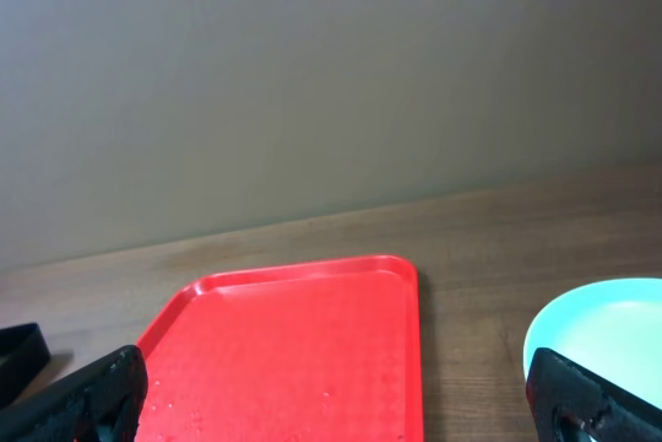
Input: Please say if the tray located at (280, 345) is on the left or right of the tool.
Output: Left
Input: Depth reading at the tray located at (280, 345)?
Output: 15.1 in
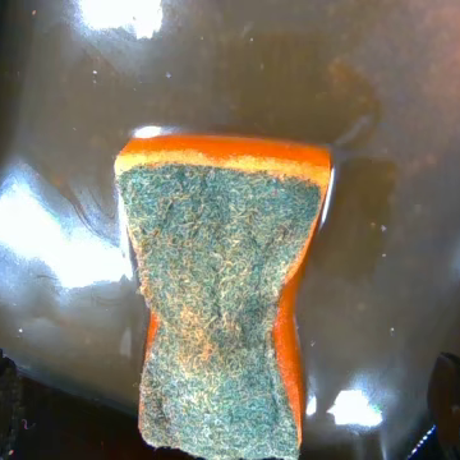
Input: Depth reading at the sponge located at (225, 193)?
Output: 4.0 in
